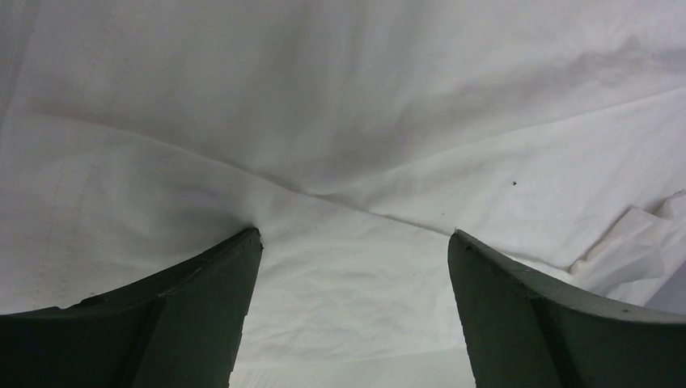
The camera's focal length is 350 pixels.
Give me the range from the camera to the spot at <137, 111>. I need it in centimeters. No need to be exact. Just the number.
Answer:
11
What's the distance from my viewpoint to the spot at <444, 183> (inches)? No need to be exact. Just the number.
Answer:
8
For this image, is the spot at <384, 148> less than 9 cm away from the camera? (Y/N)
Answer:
N
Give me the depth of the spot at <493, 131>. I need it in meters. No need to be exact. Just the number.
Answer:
0.19
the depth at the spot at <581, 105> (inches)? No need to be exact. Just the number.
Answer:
8
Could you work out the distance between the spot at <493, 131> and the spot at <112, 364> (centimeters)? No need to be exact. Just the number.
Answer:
19
